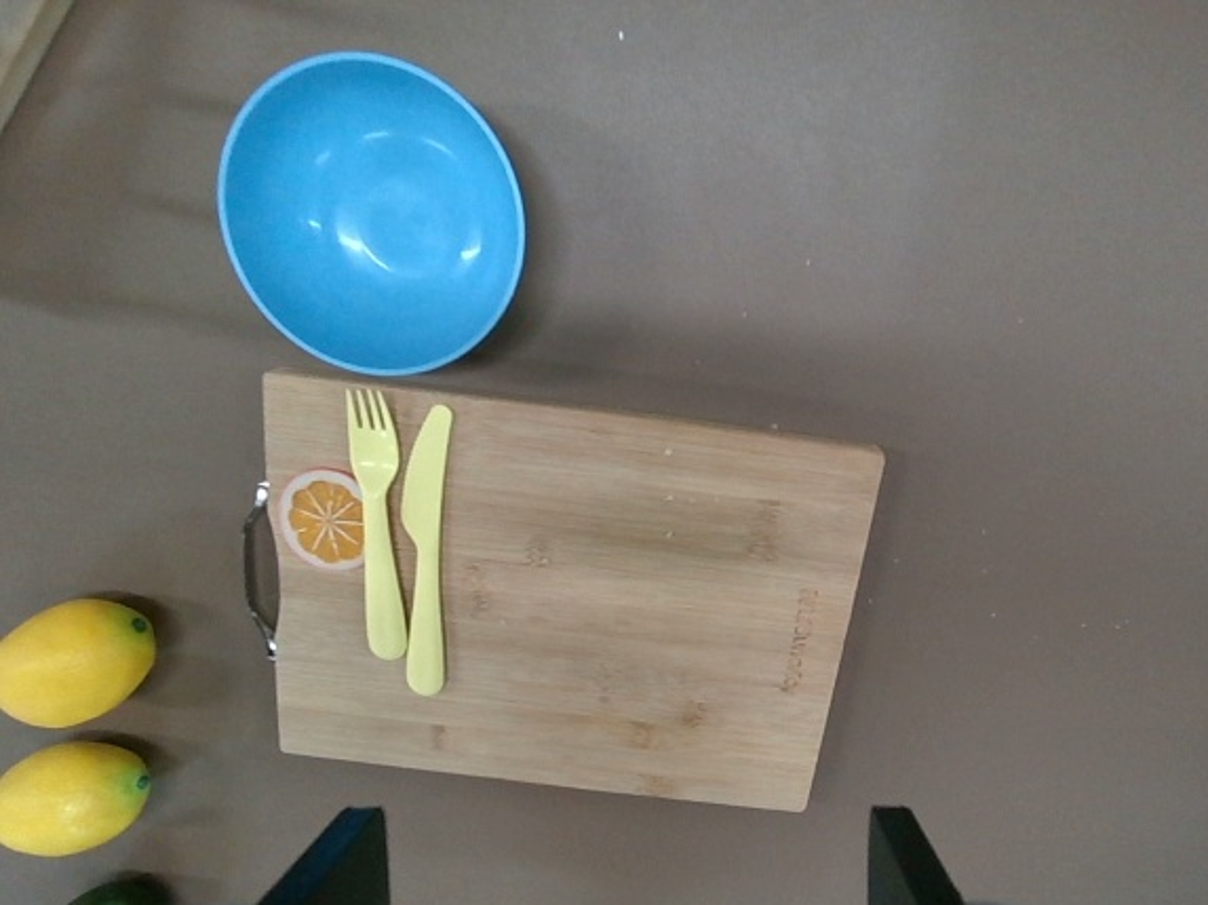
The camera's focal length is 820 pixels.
Edge to edge, the orange @ (321, 501) spans 4.5 cm.
